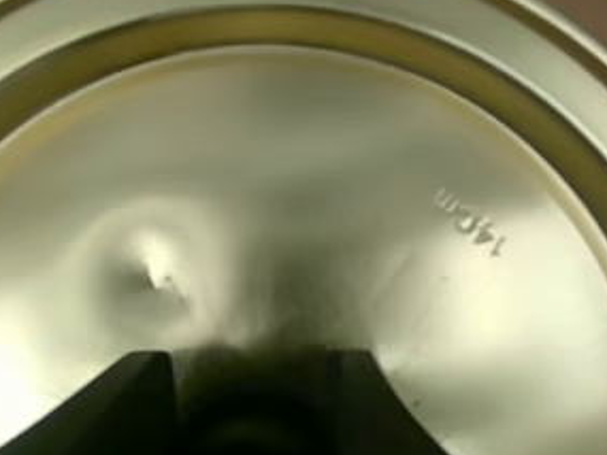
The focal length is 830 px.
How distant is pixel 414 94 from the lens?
0.490 feet

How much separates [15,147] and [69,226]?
0.017 metres

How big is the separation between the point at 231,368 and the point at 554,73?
76 mm

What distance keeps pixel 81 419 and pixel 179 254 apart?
0.050 meters

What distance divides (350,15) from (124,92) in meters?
0.043

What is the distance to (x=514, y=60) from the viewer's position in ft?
0.467

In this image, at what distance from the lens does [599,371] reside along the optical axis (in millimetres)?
146

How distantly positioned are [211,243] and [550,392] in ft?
0.214

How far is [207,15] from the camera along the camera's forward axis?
14.5 cm

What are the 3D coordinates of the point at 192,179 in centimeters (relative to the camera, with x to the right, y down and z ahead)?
(-2.0, -0.9, 14.9)

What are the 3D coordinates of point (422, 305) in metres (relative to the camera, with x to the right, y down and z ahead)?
(0.021, 0.014, 0.147)

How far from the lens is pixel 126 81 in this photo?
15.0 centimetres

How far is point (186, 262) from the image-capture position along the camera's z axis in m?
0.148

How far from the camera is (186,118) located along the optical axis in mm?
149

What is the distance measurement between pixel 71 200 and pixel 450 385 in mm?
74

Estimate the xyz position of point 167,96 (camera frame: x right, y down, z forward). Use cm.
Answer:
(-2.4, -2.4, 15.0)

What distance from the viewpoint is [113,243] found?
148 mm

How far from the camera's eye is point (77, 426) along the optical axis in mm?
100
